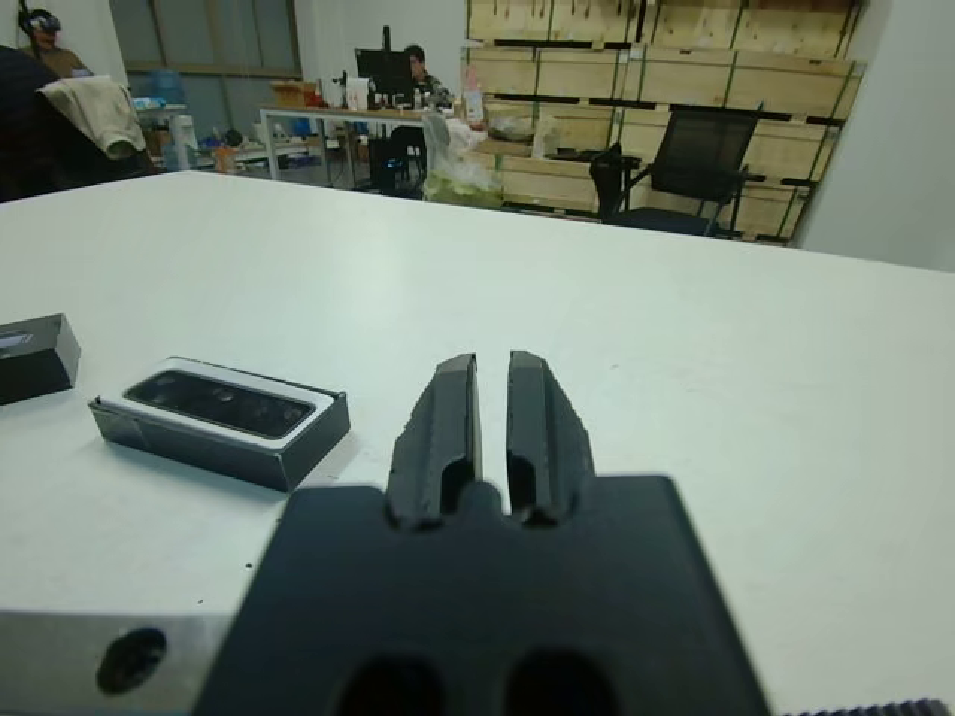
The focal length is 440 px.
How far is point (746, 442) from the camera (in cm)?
20.2
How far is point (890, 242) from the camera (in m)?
2.06
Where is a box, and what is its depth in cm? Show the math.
Position in the image: (190, 410)
Edge pixels: (101, 396), (332, 446)
Size in the image = √((332 − 101)² + (446 − 396)²) = 236 px
True size ≈ 10.0 cm
Distance = focal length × true size ÷ size in the image = 440 × 10.0 ÷ 236 = 18.6 cm
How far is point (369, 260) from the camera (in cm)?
37.1
